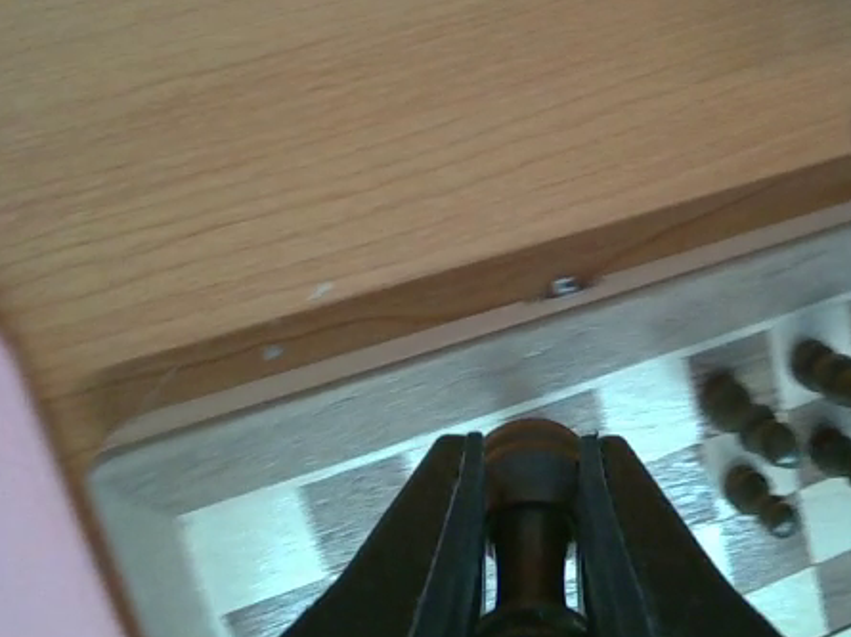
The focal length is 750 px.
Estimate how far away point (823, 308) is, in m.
0.248
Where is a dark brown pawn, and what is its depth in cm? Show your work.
Position in the image: (746, 488)
Endpoints: (728, 471), (791, 534)
Span in the image = sqrt((791 - 728)^2 + (534 - 471)^2) = 89 px
Physical span ≈ 2.8 cm
Depth = focal length * physical span / span in the image = 750 * 2.8 / 89 = 23.6 cm
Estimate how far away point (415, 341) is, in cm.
23.2
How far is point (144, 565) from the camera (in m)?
0.205
